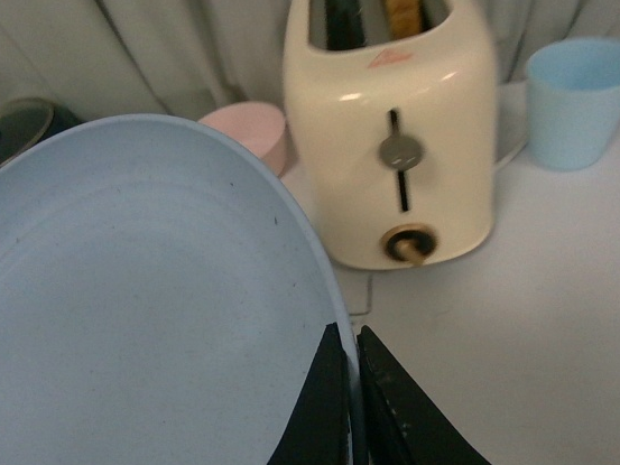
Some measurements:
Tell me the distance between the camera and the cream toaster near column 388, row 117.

Around 24.4cm.

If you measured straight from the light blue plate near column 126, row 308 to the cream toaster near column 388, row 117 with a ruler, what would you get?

Around 16.7cm.

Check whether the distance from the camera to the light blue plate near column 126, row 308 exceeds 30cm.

No.

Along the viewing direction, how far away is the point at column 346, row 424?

Around 7.2cm.

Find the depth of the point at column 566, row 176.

Around 37.9cm.

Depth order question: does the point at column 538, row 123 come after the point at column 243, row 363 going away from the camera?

Yes.

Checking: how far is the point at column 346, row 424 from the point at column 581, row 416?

Around 23.9cm.

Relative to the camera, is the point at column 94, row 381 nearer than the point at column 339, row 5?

Yes.

